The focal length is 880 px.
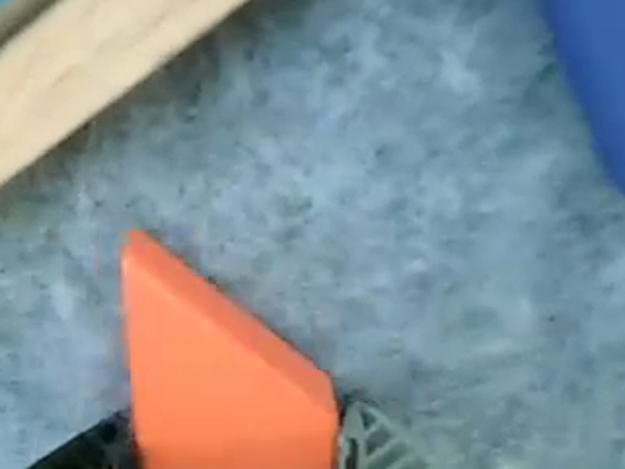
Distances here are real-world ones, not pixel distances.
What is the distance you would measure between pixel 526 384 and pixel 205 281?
0.047 m

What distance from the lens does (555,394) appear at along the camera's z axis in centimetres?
12.4

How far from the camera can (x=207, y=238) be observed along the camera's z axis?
0.107 meters

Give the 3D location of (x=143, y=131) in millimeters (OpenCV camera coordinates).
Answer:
(-19, -12, 100)

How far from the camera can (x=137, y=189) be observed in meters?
0.103

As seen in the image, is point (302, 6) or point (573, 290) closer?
point (302, 6)

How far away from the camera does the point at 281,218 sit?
10.7 cm

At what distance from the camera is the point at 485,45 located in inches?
3.96

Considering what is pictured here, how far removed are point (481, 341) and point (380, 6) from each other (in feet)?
0.152

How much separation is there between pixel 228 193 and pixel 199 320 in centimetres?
1.6

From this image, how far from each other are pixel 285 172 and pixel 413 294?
2.4 centimetres

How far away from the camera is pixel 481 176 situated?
10.8 centimetres

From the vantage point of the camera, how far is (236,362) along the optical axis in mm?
110

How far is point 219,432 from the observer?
11.4 centimetres

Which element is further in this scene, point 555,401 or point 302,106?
point 555,401

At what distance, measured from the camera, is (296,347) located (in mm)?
116

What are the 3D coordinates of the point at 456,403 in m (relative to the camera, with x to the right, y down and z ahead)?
(0.020, 0.023, 0.123)

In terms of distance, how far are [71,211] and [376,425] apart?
0.156ft

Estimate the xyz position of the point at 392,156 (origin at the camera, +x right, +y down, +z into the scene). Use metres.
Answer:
(0.009, -0.009, 0.105)

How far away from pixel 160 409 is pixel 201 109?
0.040 m
